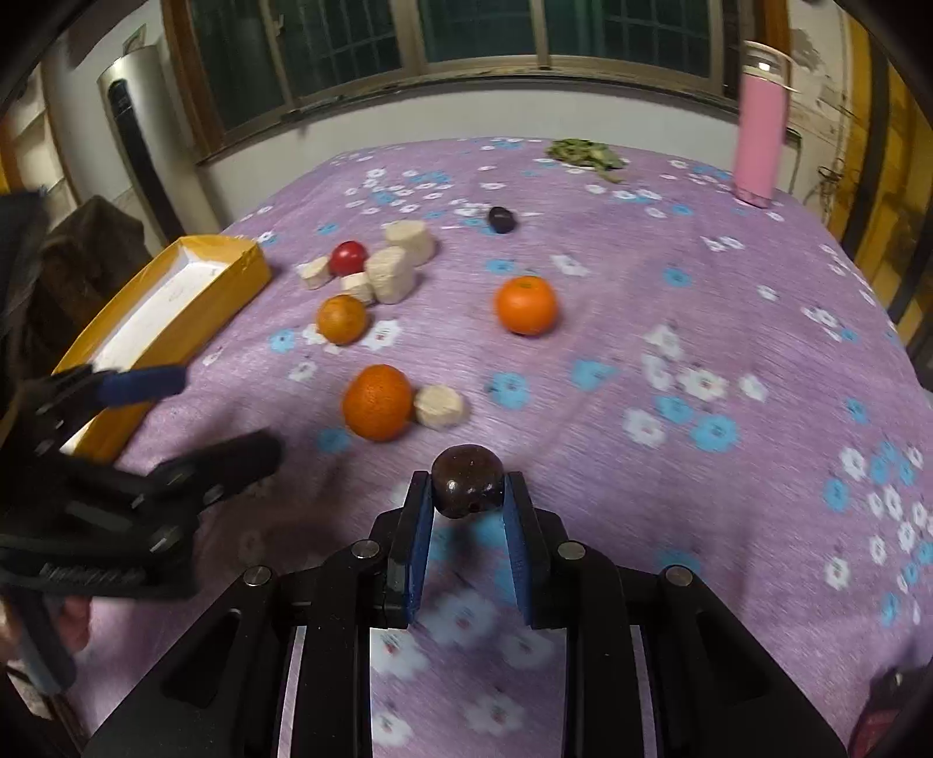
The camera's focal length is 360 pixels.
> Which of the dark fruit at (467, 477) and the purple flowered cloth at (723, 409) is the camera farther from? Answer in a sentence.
In terms of distance to the camera, between the dark fruit at (467, 477) and the purple flowered cloth at (723, 409) the larger belongs to the purple flowered cloth.
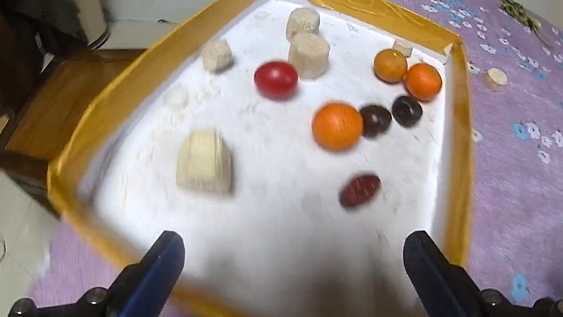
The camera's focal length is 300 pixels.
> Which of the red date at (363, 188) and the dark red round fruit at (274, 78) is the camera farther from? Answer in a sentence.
In terms of distance to the camera, between the red date at (363, 188) and the dark red round fruit at (274, 78) the larger belongs to the dark red round fruit.
